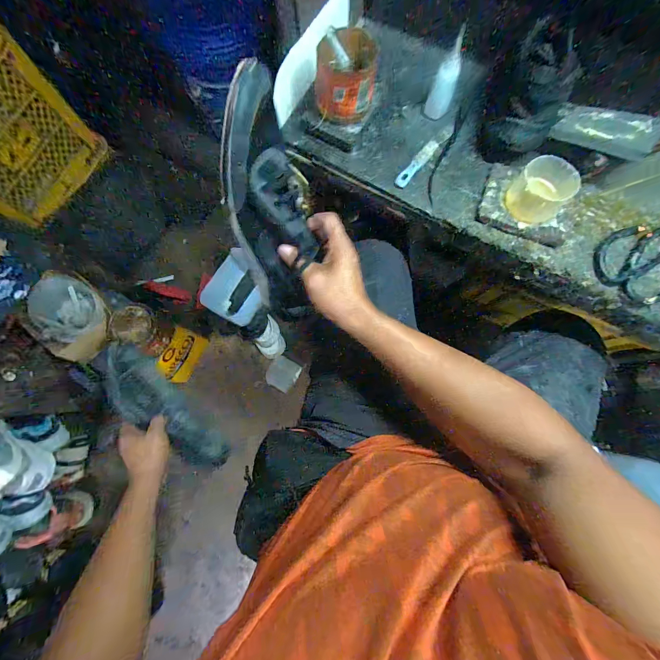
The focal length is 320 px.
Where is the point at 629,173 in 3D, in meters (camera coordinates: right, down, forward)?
(0.420, -0.219, 0.445)

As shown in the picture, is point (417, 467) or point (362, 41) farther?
point (362, 41)

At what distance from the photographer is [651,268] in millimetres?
417

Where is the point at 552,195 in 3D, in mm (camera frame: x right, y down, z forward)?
(299, -181, 426)

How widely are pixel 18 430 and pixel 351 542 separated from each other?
83.8 centimetres

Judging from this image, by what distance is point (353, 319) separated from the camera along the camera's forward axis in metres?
0.37

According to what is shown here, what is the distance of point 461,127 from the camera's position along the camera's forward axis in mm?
484

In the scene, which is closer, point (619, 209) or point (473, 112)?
point (619, 209)

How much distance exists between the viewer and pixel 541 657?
16.4cm

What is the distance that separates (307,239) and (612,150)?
413mm

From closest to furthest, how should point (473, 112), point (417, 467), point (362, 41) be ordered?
point (417, 467) < point (362, 41) < point (473, 112)

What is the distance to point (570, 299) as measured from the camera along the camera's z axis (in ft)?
1.46

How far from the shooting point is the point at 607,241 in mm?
430

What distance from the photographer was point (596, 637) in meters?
0.17

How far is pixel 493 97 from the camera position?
1.505 feet

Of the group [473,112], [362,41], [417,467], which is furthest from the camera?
[473,112]

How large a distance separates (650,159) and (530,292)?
10.00 inches

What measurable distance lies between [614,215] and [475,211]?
18.2 centimetres

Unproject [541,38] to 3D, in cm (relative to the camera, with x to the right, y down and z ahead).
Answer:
(26.9, -37.1, 40.5)

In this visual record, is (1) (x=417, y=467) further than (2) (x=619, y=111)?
No

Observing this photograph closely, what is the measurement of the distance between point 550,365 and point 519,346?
0.05m

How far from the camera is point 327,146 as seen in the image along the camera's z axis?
0.48 m

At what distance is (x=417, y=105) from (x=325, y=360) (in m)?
0.42
